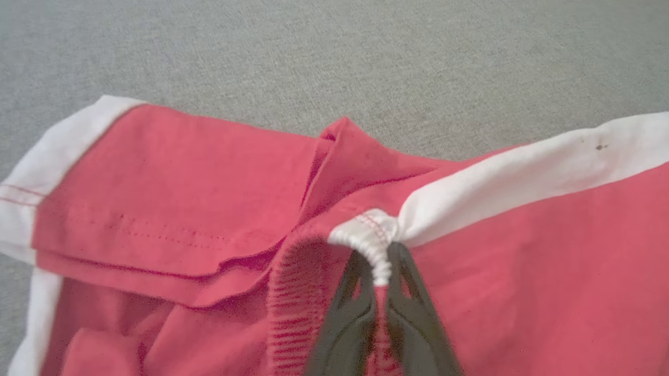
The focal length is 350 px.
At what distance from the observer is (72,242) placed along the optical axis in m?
0.117

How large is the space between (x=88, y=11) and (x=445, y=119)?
0.757 feet

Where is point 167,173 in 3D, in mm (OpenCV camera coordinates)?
(-60, -5, 136)

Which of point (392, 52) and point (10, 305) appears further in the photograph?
point (392, 52)

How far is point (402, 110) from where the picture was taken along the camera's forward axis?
0.193 meters

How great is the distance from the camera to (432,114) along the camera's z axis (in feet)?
0.631

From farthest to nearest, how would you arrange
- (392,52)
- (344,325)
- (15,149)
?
(392,52) > (15,149) > (344,325)

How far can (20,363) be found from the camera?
11.0 cm

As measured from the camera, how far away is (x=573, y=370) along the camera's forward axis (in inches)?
4.01

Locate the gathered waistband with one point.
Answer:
(294, 309)

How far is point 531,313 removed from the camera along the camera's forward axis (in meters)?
0.111

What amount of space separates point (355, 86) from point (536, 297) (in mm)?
142

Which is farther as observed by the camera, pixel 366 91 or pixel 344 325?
pixel 366 91

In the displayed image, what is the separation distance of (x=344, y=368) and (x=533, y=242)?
9.6 centimetres

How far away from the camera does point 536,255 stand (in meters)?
0.121

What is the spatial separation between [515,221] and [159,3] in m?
0.257

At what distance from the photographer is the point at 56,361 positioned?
0.109 m

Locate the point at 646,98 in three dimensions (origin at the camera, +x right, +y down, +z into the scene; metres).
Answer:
(0.214, -0.063, 0.219)
